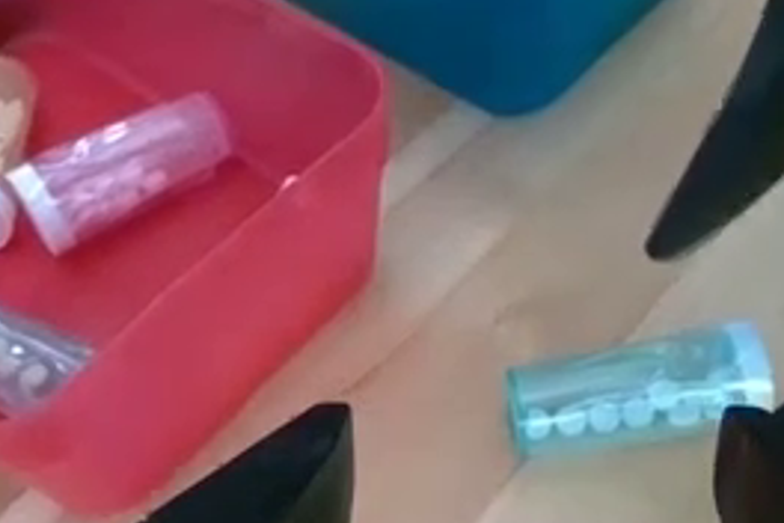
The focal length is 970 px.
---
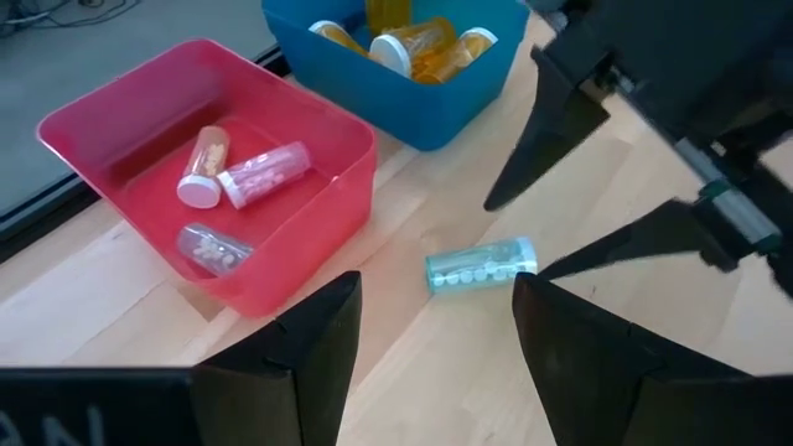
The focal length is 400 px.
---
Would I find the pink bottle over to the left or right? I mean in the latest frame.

Left.

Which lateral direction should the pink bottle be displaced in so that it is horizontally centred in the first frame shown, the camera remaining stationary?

Right.

